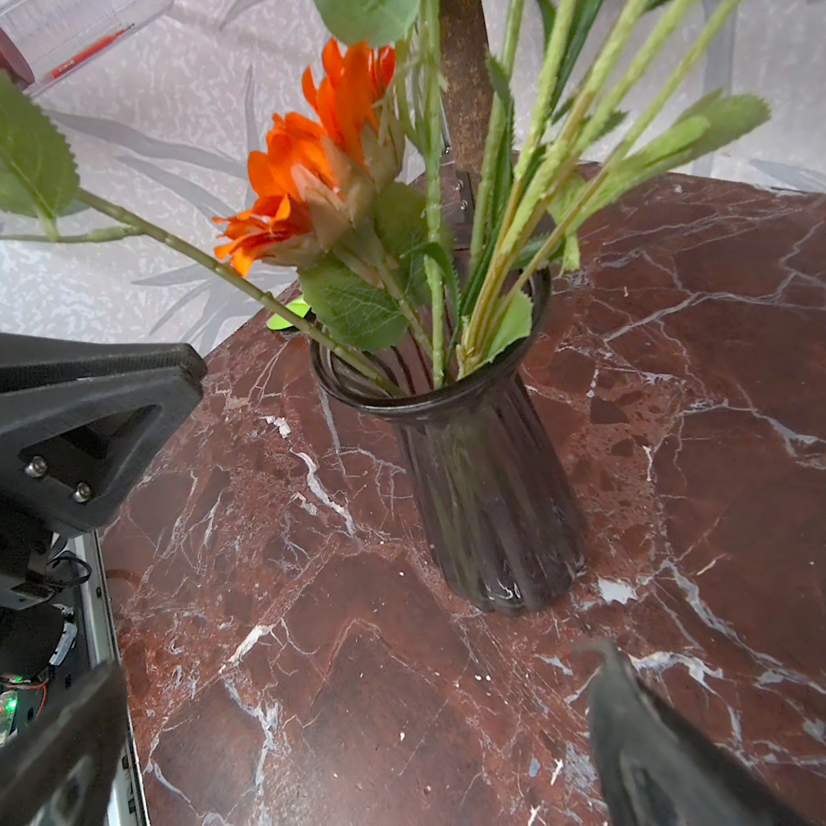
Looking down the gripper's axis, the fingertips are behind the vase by 0.120 metres.
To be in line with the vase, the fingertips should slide 0.066 metres right.
